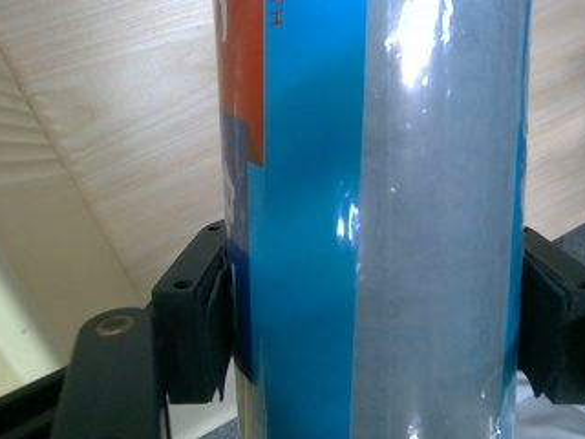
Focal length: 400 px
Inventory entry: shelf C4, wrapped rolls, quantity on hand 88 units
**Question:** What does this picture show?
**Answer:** A shiny, plastic-wrapped cylindrical object with blue, grey and orange-red areas sits between two black gripper jaws.

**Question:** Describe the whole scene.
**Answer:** A glossy cylindrical package, mostly blue and grey with an orange-red patch, is positioned between the black jaws of a gripper. Behind it are pale wood-grain surfaces, with a bit of something dark grey and something whitish near the lower right.

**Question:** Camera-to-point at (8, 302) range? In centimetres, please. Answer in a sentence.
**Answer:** The point at (8, 302) sits 11.6 cm from the camera.

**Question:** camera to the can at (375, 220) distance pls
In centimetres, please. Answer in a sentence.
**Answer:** In camera coordinates, the can at (375, 220) has a depth of 6.1 cm.

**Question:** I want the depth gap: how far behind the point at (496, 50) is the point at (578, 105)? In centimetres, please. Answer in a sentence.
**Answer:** The depth of the point at (578, 105) exceeds that of the point at (496, 50) by 26.8 cm.

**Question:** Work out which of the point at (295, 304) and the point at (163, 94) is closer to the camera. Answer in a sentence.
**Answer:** Of the point at (295, 304) and the point at (163, 94), the camera is closer to the point at (295, 304).

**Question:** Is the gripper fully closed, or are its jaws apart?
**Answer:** Jaws apart, around an object

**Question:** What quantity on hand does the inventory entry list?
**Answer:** 88 units

